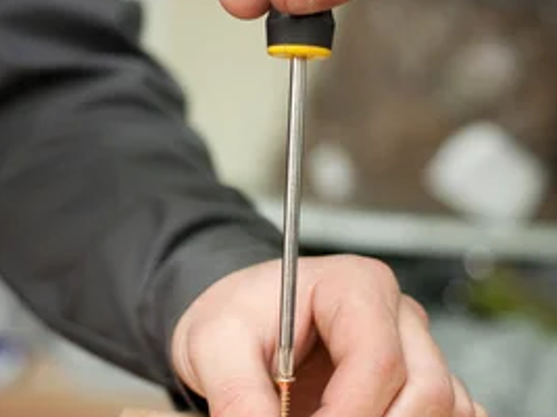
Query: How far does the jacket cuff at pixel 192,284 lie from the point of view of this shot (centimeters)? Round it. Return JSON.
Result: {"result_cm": 62}
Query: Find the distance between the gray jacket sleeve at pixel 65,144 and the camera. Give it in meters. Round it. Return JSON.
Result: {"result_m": 0.70}
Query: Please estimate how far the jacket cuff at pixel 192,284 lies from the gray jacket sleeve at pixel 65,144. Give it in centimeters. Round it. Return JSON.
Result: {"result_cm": 10}
